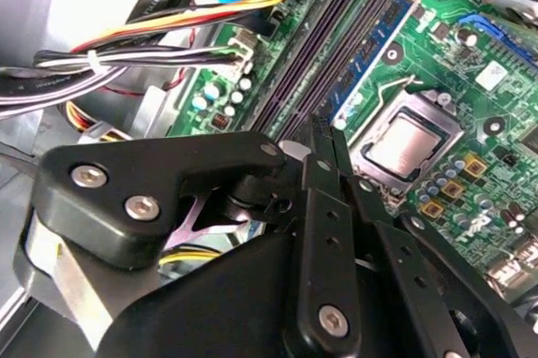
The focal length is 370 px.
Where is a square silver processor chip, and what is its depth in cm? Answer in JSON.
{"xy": [408, 143], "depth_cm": 21.0}
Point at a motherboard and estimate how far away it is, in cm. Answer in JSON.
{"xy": [445, 54], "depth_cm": 19.0}
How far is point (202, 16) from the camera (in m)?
0.14
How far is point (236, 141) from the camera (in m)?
0.11
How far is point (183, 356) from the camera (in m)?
0.06
